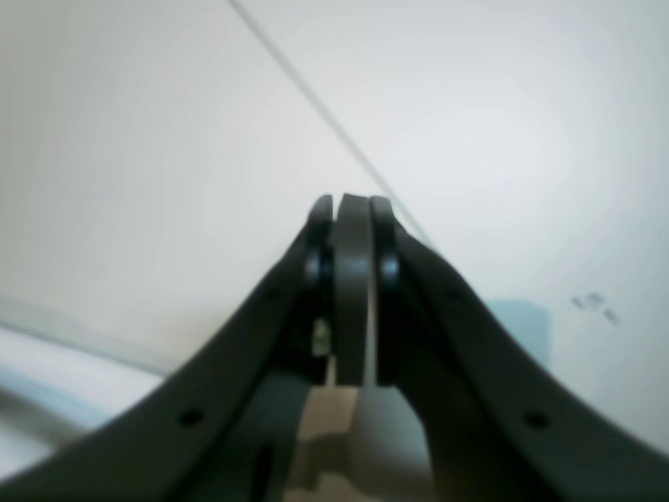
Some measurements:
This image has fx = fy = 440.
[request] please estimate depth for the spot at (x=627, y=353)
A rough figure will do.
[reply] Depth: 16cm.
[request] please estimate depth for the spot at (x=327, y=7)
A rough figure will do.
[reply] Depth: 17cm.
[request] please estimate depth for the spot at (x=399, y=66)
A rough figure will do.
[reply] Depth: 17cm.
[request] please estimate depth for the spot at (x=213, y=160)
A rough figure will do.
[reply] Depth: 18cm.
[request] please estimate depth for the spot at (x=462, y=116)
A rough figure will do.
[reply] Depth: 16cm.
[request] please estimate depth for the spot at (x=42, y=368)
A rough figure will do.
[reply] Depth: 19cm.
